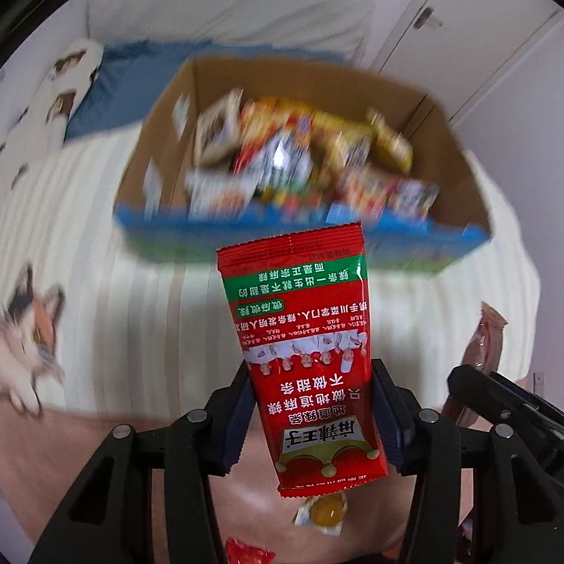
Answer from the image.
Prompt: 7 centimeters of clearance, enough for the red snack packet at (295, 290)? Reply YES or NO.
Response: YES

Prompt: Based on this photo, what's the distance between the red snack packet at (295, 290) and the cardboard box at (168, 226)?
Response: Looks like 12.3 centimeters.

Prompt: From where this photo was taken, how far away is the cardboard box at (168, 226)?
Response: The camera is 16.7 centimeters from the cardboard box at (168, 226).

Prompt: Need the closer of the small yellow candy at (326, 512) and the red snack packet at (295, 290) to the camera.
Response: The red snack packet is closer to the camera.

